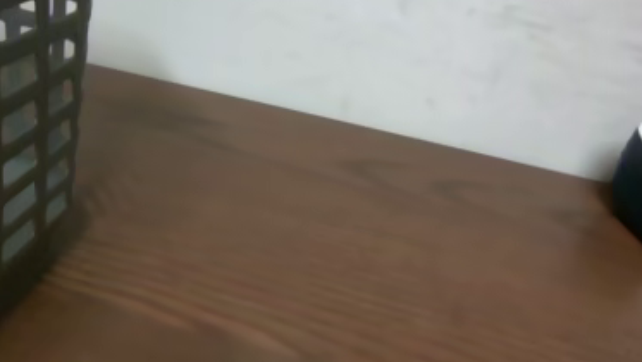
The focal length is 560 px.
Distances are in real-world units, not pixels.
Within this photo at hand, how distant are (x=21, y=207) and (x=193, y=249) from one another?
0.122m

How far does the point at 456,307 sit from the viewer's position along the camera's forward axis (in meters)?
0.380

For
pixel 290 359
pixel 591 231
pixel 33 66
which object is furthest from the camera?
pixel 591 231

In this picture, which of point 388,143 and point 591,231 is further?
point 388,143

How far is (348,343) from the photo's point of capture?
0.335m

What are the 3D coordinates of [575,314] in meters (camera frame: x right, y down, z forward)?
(0.181, 0.095, 0.394)

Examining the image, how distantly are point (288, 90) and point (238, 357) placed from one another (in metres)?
0.365

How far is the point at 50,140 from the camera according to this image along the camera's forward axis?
0.979 feet

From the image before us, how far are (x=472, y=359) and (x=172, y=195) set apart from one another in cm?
25.4

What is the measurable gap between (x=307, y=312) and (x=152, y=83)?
0.382 meters

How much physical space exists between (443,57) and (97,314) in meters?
0.415

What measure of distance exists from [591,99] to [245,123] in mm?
356

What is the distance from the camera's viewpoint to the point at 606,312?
40.2cm

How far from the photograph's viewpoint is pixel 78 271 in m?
0.350

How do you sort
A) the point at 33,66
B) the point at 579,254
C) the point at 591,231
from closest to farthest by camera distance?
the point at 33,66, the point at 579,254, the point at 591,231

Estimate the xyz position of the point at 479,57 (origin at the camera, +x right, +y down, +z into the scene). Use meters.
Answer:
(0.160, -0.124, 0.572)

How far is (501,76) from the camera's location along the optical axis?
0.578m

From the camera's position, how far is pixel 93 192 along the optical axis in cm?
42.9

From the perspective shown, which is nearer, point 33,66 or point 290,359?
point 33,66

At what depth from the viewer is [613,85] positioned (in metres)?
0.569

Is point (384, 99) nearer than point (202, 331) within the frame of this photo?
No

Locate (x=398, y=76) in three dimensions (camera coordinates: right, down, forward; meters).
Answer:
(0.081, -0.109, 0.593)

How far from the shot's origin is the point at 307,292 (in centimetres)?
36.9
